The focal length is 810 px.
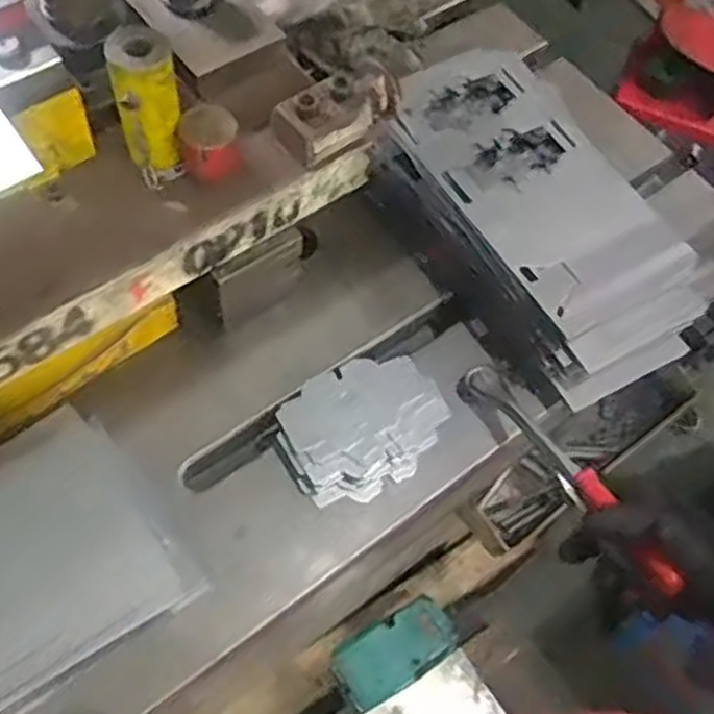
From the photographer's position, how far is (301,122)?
55.4 cm

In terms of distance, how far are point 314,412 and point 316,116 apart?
0.704 ft

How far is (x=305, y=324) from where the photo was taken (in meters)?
0.693

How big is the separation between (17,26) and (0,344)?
0.661 ft

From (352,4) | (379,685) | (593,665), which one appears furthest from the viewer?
(593,665)

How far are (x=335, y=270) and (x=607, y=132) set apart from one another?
33.8 cm

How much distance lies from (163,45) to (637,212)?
392mm

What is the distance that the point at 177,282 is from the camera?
57.1 cm

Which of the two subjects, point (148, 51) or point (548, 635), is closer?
point (148, 51)

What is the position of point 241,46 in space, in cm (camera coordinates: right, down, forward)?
(-8.8, -23.6, 60.2)

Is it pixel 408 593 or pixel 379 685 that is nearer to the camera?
pixel 379 685

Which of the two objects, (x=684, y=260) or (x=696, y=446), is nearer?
(x=684, y=260)

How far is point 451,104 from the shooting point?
2.318 ft

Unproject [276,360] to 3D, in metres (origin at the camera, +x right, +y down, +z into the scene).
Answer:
(-0.067, 0.002, 0.677)

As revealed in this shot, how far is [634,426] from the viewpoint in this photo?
950mm

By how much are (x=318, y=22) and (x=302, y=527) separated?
19.60 inches

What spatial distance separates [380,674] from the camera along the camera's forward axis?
4.022ft

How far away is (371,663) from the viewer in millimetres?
1228

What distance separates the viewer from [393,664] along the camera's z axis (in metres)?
1.237

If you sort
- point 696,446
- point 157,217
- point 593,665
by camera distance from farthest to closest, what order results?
point 696,446 > point 593,665 > point 157,217

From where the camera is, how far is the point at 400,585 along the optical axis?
1435mm

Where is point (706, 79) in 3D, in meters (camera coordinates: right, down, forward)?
(0.496, -0.393, 1.127)

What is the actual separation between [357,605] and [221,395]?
850mm
